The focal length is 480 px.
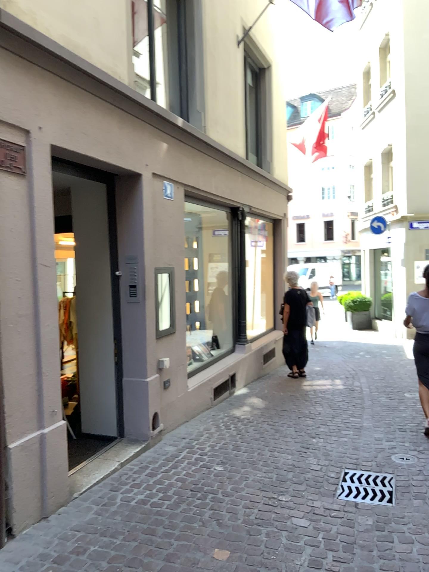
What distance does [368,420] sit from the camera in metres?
4.91

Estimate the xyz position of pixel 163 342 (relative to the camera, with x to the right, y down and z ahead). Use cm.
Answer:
(-49, 54, 450)

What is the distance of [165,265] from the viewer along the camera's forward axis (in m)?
4.57

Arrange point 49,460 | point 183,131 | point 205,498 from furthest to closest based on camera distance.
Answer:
point 183,131 > point 205,498 > point 49,460

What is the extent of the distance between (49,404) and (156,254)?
5.94ft

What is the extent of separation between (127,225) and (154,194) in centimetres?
41

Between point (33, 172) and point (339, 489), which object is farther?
point (339, 489)

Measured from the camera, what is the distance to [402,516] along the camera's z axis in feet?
9.69

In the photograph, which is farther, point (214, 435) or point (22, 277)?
point (214, 435)

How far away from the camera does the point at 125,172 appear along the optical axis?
3.91 metres

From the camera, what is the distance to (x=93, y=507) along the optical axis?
3.02 meters

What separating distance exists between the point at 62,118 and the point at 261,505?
9.22 ft

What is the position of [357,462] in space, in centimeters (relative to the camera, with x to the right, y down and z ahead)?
(114, 143, 386)

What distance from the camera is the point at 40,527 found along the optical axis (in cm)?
276

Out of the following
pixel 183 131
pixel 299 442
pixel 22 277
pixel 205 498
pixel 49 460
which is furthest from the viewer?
pixel 183 131

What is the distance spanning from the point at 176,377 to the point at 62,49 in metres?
2.98

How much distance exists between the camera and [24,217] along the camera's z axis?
2781mm

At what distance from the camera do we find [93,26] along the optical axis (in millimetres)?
3475

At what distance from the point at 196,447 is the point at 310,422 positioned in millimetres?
1345

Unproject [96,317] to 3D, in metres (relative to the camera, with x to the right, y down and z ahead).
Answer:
(-1.10, 0.30, 4.41)

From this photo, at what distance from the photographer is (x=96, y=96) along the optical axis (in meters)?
3.43

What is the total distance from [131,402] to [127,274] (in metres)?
1.11

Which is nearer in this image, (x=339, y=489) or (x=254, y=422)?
(x=339, y=489)
